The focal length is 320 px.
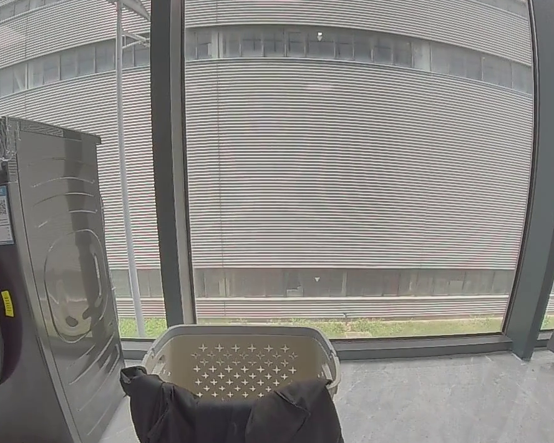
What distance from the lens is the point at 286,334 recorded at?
729 mm

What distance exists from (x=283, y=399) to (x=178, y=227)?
0.716 metres

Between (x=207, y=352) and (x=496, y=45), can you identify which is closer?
(x=207, y=352)

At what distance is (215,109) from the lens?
112.7cm

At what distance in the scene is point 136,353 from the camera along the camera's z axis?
1.140 metres

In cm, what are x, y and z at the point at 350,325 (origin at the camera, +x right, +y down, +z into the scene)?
(30.7, 41.7, 127.0)

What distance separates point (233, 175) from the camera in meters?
1.163

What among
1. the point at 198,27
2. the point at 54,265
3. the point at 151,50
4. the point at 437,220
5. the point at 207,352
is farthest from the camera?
the point at 437,220

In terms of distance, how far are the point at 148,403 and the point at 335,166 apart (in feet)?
3.197

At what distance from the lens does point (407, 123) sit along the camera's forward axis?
117.5 cm

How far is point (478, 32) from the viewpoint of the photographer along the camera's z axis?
1136 millimetres

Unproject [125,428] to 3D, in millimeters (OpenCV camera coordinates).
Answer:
(-445, 591, 753)

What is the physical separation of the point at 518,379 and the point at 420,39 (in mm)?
1348

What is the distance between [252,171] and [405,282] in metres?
0.745

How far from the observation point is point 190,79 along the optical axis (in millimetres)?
1104

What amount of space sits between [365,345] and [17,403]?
119.9 cm

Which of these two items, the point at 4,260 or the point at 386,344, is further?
the point at 386,344

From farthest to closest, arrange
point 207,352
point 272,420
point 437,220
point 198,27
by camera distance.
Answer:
point 437,220, point 198,27, point 207,352, point 272,420

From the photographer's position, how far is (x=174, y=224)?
1.016 metres

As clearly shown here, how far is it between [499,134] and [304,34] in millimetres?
851

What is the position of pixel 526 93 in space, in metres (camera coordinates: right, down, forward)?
(1.048, -0.584, 1.184)

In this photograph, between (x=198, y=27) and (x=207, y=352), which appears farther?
(x=198, y=27)

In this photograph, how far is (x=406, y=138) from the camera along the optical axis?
1.183 m
